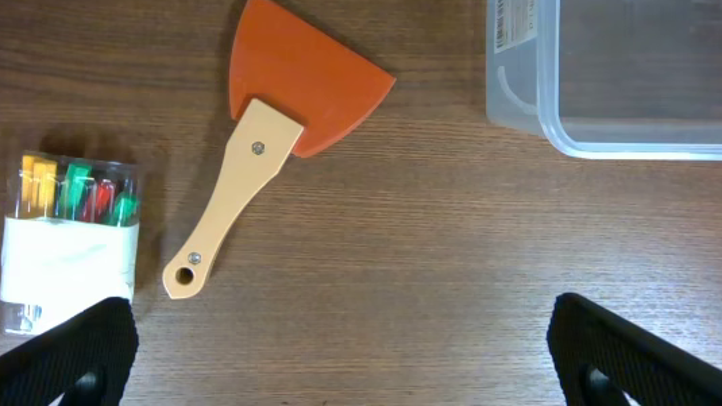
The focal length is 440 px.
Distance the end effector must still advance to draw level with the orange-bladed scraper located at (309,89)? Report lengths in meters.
0.179 meters

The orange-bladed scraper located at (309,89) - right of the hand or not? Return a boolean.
False

